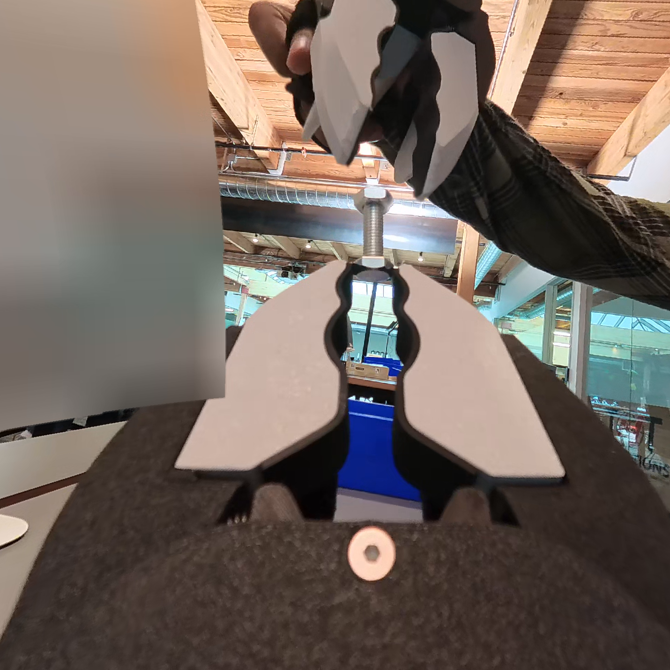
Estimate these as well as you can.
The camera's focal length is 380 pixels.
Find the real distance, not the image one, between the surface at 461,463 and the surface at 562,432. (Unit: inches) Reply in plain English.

Going straight from the surface at 461,463 to the surface at 562,432 covers 0.8 inches.

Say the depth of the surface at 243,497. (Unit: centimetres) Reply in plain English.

Seen from the camera, the surface at 243,497 lies at a depth of 6.6 centimetres.

